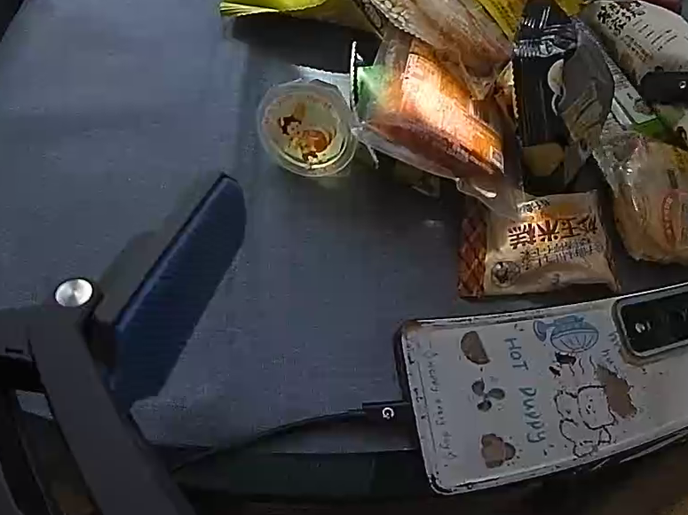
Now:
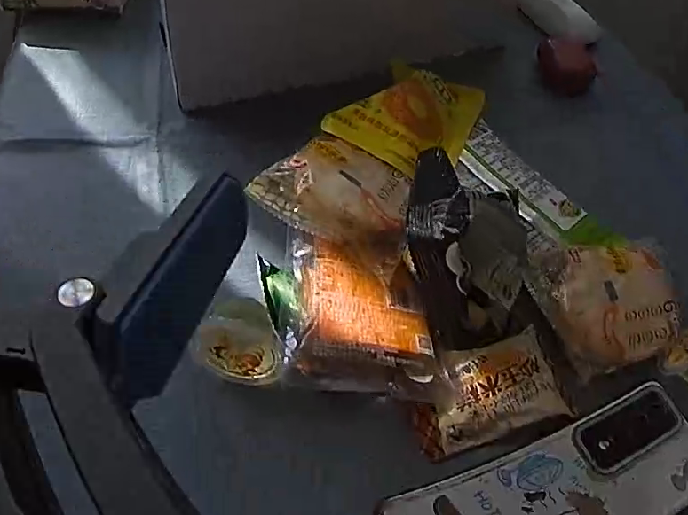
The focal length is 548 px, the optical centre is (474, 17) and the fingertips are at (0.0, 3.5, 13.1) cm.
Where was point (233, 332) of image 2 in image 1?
[310, 102]
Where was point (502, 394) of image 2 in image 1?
[557, 242]
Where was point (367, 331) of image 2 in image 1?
[448, 123]
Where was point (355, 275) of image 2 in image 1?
[445, 79]
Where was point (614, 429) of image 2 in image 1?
[652, 316]
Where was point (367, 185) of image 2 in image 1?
[471, 10]
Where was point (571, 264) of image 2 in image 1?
[639, 148]
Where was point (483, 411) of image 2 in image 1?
[534, 254]
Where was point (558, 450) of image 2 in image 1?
[597, 319]
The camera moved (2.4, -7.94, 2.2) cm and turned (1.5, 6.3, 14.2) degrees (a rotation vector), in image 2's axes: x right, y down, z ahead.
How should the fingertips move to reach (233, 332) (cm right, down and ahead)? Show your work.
In image 1: (310, 102)
Lens distortion: too large to triangulate
Depth ≈ 19.8 cm
Right of the camera ≈ -10.8 cm
Down from the camera ≈ 14.1 cm
From the fingertips = (right, down, depth) − fingertips = (-10.8, 14.1, 19.8) − (0.0, 3.5, 13.1) = (-10.8, 10.6, 6.7) cm
Between the fingers? no
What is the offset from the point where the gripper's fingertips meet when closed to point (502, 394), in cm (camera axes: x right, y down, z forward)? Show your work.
In image 1: (557, 242)
Lens distortion: too large to triangulate
Depth ≈ 21.6 cm
Right of the camera ≈ 1.3 cm
Down from the camera ≈ 18.0 cm
From the fingertips = (right, down, depth) − fingertips = (1.3, 18.0, 21.6) − (0.0, 3.5, 13.1) = (1.3, 14.5, 8.5) cm
Between the fingers? no
